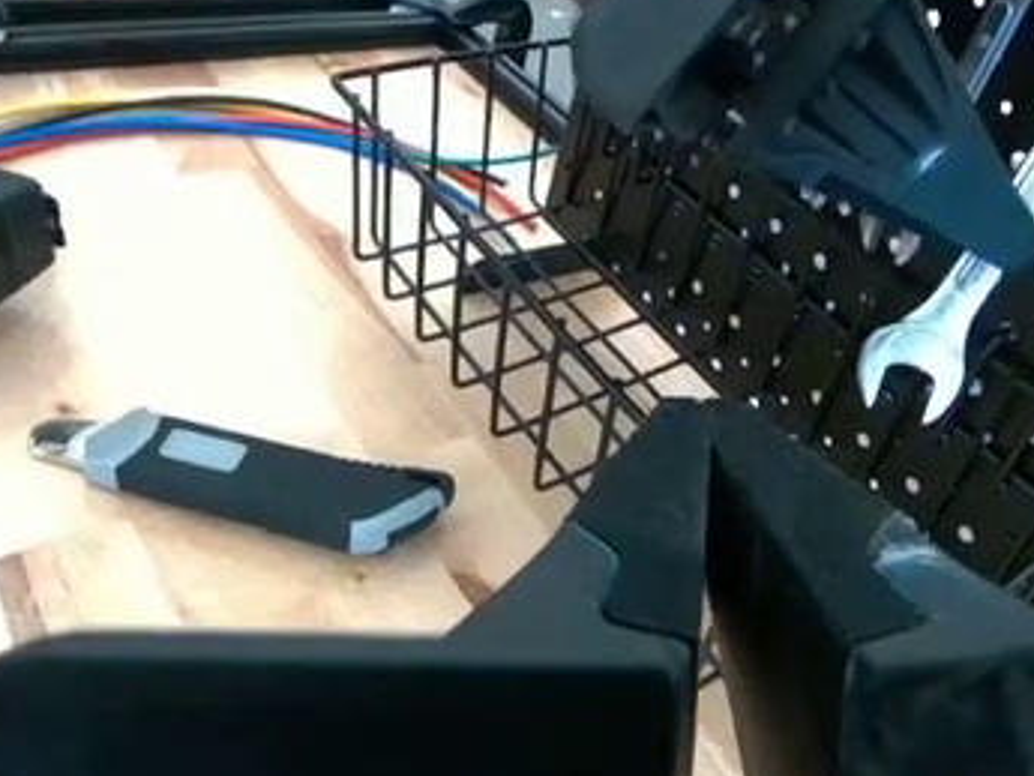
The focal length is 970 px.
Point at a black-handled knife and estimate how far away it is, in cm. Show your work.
Location: (352, 507)
Endpoints: (31, 434), (432, 520)
Apparent size = √((432 − 31)² + (520 − 434)²) = 410 px
True size ≈ 15.1 cm
Depth = focal length × true size / apparent size = 970 × 15.1 / 410 = 35.7 cm
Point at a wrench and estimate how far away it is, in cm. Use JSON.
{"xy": [918, 343], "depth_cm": 26.0}
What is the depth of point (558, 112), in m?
0.638
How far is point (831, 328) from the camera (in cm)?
38.3
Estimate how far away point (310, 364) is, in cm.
42.1
